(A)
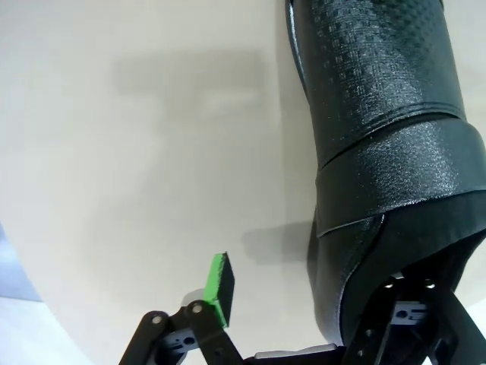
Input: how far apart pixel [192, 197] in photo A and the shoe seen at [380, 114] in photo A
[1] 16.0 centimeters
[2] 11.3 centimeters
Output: 2
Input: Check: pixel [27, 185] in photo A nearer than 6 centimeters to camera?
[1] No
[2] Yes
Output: 1
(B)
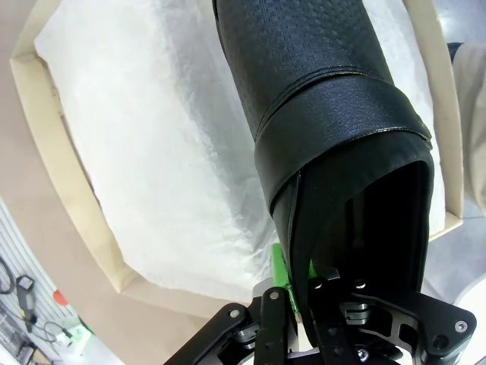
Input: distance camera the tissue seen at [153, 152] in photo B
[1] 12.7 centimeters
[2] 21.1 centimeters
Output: 2
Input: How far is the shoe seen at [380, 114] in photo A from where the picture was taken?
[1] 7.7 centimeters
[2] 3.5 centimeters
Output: 1
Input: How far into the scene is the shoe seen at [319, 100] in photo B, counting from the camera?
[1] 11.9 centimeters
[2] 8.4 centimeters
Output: 2
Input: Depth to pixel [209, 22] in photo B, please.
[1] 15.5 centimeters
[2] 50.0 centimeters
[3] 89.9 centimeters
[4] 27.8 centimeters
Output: 1
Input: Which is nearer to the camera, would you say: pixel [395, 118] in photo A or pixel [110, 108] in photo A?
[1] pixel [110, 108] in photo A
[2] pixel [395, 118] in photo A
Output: 2
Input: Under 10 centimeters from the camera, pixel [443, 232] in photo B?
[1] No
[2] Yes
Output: 1
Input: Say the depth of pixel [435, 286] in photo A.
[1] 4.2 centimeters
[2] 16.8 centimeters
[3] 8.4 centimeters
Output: 3
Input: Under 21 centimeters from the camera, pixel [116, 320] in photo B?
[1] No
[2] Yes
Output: 1
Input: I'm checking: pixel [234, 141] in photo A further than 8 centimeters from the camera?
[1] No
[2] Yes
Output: 2
